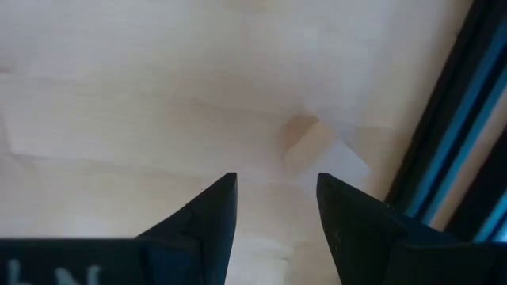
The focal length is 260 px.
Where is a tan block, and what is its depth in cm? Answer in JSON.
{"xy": [309, 138], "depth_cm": 14.1}
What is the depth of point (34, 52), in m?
0.124
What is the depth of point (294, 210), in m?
0.164
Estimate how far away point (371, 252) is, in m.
0.066
